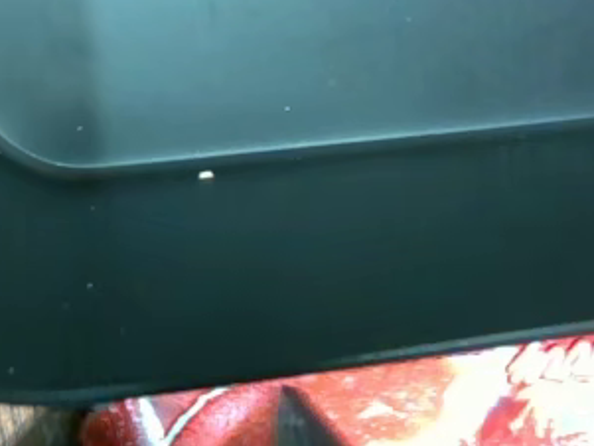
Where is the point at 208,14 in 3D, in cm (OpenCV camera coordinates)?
(-1.2, -2.7, 8.2)

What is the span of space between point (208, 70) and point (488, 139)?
4.3cm

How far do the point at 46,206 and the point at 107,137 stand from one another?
0.49 inches

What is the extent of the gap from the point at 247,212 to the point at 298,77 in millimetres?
20

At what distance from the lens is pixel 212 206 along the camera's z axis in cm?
8.4

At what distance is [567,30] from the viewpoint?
99mm

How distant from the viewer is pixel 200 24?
0.08 meters

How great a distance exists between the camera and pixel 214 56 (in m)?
0.08

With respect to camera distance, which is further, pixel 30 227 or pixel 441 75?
pixel 441 75

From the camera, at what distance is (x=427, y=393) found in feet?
0.31

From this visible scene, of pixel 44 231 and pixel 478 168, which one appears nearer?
pixel 44 231

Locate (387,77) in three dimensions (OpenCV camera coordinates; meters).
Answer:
(0.012, -0.020, 0.092)

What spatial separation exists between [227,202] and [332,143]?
1.8cm

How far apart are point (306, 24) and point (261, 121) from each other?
0.047ft

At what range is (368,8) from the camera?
89mm

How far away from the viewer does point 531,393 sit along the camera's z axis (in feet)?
0.32

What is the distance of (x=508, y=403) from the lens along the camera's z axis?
9.7 centimetres

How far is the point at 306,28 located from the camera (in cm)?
8.7

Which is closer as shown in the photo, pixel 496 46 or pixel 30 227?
pixel 30 227

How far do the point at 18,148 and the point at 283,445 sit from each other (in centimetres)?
5.2

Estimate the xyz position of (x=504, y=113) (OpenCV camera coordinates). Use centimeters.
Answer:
(3.0, -1.6, 10.0)
